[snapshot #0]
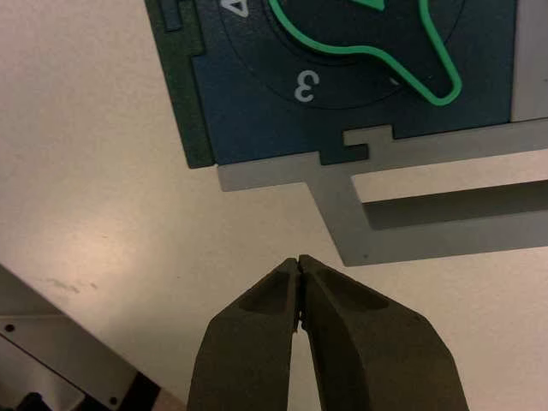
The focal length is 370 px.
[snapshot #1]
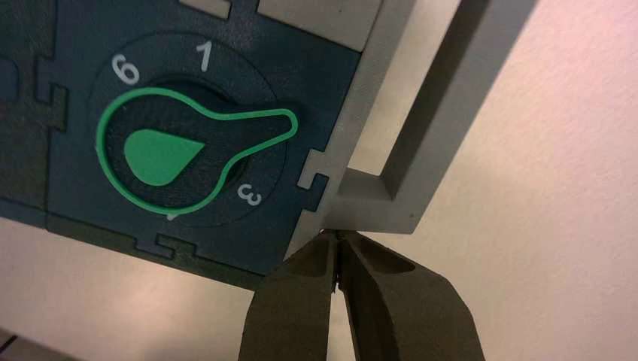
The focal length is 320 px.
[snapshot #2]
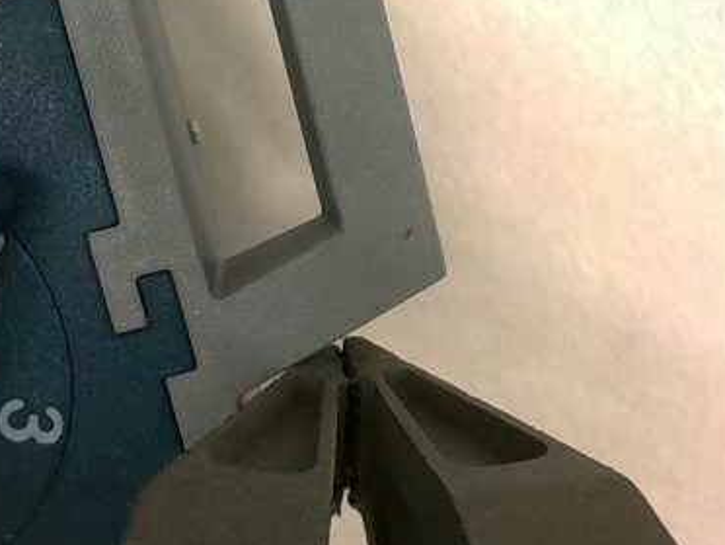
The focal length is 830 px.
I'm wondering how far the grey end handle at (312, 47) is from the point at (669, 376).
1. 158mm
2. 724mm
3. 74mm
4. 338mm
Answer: 1. 158mm
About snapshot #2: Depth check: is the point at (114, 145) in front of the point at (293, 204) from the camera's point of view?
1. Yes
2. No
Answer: 1. Yes
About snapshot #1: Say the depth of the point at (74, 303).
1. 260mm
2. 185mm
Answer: 1. 260mm
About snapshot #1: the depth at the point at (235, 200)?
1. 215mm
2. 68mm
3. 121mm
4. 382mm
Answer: 3. 121mm
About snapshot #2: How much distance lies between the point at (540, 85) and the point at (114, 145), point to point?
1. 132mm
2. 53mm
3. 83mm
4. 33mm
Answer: 1. 132mm
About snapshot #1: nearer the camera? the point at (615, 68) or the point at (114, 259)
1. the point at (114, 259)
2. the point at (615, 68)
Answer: 2. the point at (615, 68)
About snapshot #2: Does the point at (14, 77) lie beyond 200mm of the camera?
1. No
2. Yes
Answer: 1. No
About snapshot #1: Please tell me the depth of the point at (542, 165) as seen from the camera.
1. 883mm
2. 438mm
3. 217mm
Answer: 3. 217mm
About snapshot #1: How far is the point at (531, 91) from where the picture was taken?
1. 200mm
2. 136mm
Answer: 1. 200mm
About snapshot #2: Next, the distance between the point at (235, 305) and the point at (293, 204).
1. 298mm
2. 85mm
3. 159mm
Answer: 2. 85mm
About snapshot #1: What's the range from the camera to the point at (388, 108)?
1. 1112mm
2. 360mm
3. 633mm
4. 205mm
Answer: 4. 205mm
